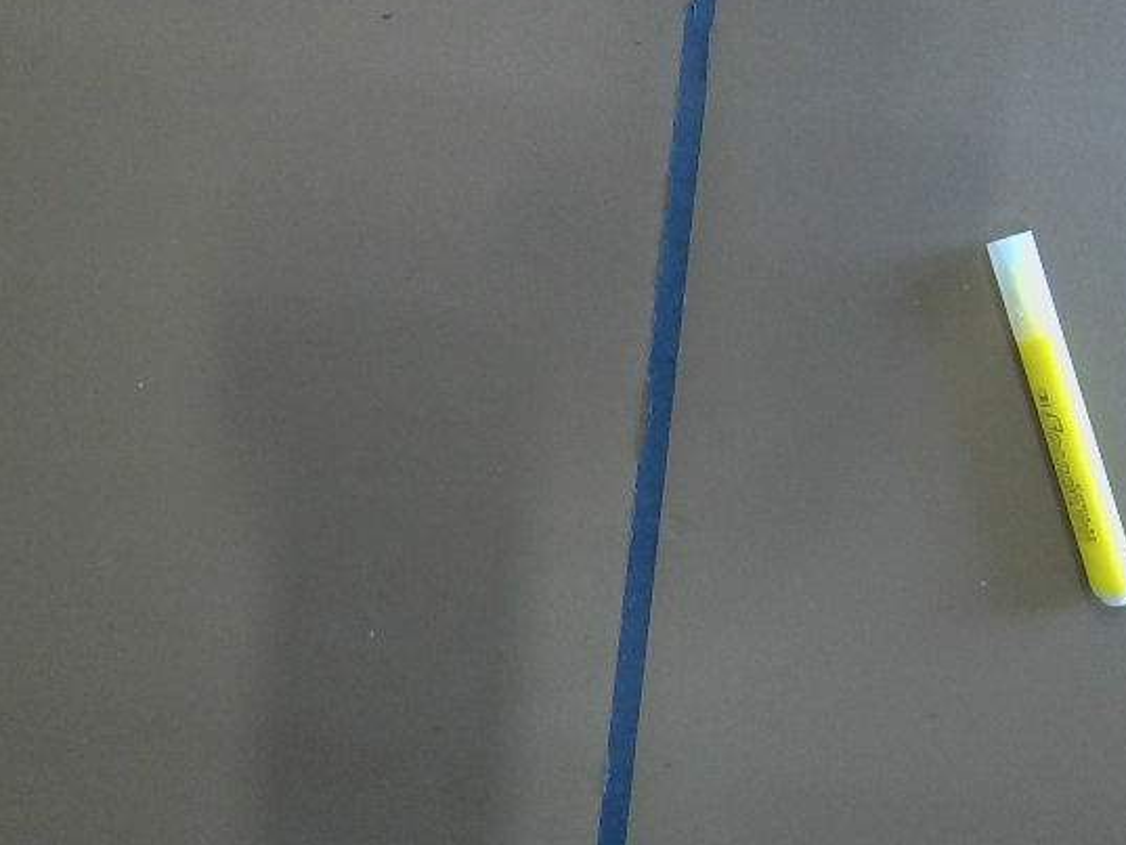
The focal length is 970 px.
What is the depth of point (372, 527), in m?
0.342
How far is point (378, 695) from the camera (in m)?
0.343
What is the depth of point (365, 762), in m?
0.344
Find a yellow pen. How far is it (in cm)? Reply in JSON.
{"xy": [1062, 420], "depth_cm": 33.0}
